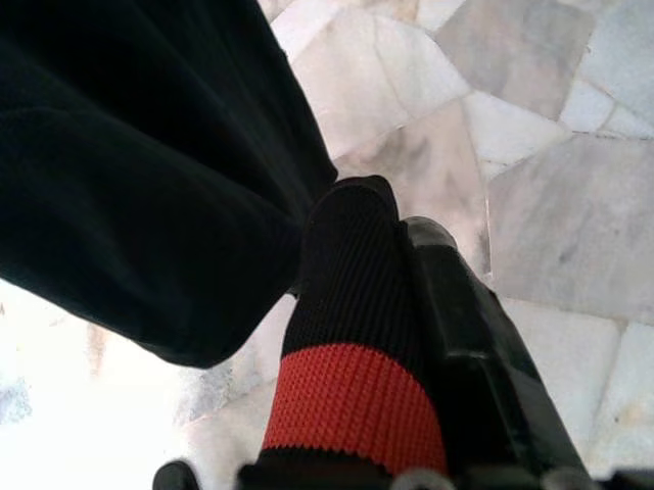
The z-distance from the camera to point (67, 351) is 73.7 cm.
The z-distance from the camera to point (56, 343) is 74.6 cm.
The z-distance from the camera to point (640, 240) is 67.1 cm.
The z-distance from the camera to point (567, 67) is 78.4 cm.
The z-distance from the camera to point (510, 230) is 70.3 cm.
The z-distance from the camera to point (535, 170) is 72.7 cm.
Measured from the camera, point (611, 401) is 61.1 cm away.
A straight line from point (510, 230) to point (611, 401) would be 29.5 cm long.
